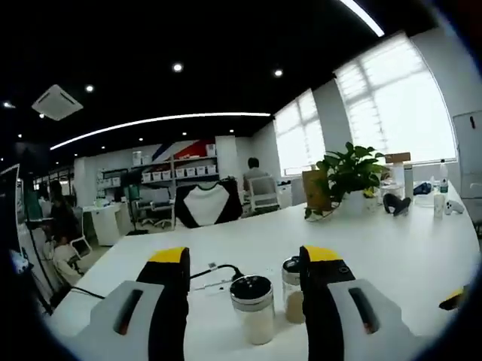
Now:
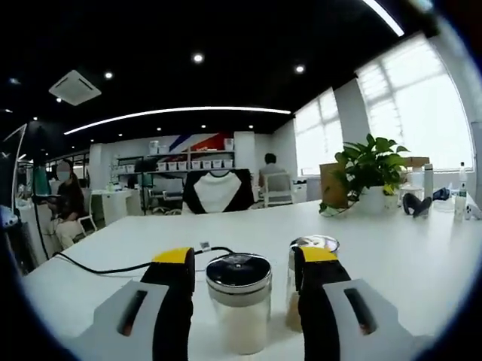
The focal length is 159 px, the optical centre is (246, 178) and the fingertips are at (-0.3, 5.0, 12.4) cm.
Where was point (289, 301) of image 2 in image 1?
[286, 301]
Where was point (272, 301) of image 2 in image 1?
[275, 303]
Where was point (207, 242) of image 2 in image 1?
[213, 262]
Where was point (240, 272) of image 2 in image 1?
[254, 291]
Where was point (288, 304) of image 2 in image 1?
[286, 303]
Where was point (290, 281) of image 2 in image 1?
[285, 286]
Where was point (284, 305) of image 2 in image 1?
[282, 305]
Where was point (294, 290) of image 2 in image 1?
[297, 290]
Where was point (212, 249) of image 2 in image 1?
[218, 267]
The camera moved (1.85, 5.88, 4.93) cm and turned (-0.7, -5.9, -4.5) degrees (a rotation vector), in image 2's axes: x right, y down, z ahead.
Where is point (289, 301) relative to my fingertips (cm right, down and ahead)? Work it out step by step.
In image 1: (286, 301)
Lens distortion: too large to triangulate
Depth by eye ≈ 13.3 cm
Right of the camera ≈ 4.9 cm
Down from the camera ≈ 13.8 cm
From the fingertips = (right, down, depth) - fingertips = (4.9, 13.8, 13.3) - (-0.3, 5.0, 12.4) = (5.2, 8.8, 0.9) cm
Between the fingers? no
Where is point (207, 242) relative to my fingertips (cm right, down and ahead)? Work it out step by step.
In image 1: (213, 262)
Lens distortion: too large to triangulate
Depth by eye ≈ 27.5 cm
Right of the camera ≈ -7.3 cm
Down from the camera ≈ 12.0 cm
From the fingertips = (right, down, depth) - fingertips = (-7.3, 12.0, 27.5) - (-0.3, 5.0, 12.4) = (-7.0, 7.0, 15.1) cm
Between the fingers? no
